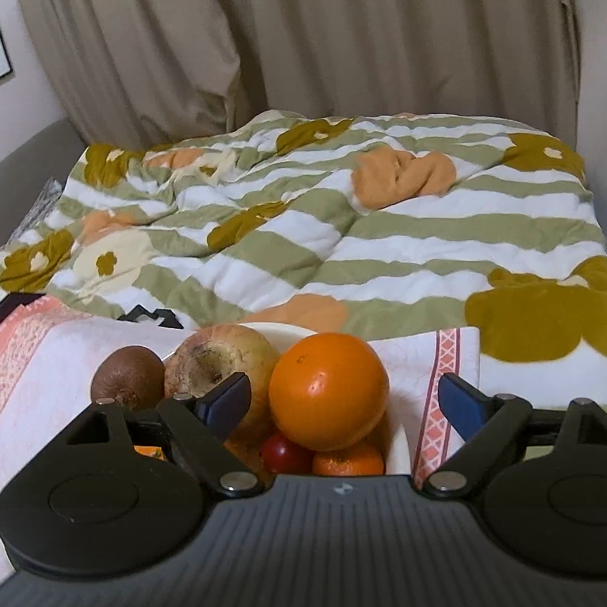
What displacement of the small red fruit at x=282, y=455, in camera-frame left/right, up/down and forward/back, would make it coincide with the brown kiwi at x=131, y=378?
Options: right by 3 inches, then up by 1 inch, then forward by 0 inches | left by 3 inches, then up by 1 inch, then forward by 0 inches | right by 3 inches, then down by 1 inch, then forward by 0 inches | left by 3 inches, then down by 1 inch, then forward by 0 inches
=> left by 3 inches, then up by 1 inch, then forward by 0 inches
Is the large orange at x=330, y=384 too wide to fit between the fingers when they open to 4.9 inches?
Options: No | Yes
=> No
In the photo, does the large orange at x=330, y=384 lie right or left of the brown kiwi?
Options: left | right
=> right
